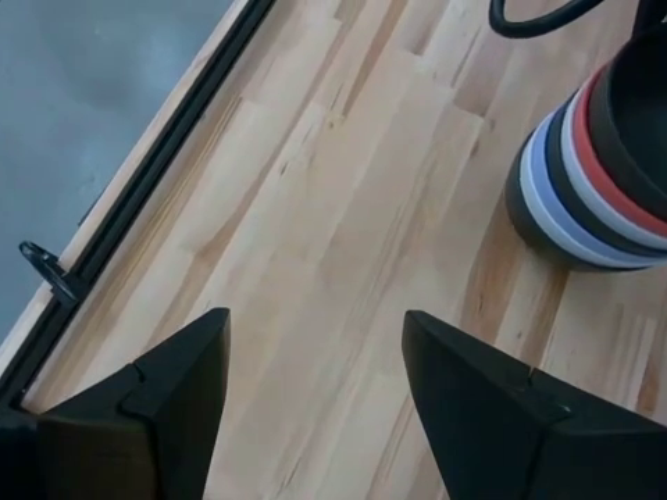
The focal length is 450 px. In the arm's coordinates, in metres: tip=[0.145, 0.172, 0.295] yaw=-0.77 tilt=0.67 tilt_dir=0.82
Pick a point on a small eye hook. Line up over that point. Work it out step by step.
Small eye hook: at (45, 264)
Where the gripper would land: (302, 384)
Error right in the image ≈ -0.229 m
Error up in the image ≈ 0.100 m
Image right, in the arm's axes = (cos(yaw), sin(yaw)) = (cos(-0.77), sin(-0.77)) = (0.718, -0.696)
Image up, in the arm's axes = (-sin(yaw), cos(yaw)) = (0.696, 0.718)
Move = error right * image right + error up * image up = -0.229 * (0.718, -0.696) + 0.100 * (0.696, 0.718) = (-0.095, 0.231) m
Goal = tip + move = (0.145, 0.172) + (-0.095, 0.231) = (0.050, 0.403) m
Length of the move = sqrt((-0.095)^2 + 0.231^2) = 0.250 m
Lined up to begin with (within 0.02 m)? 0.250 >= 0.02, so no
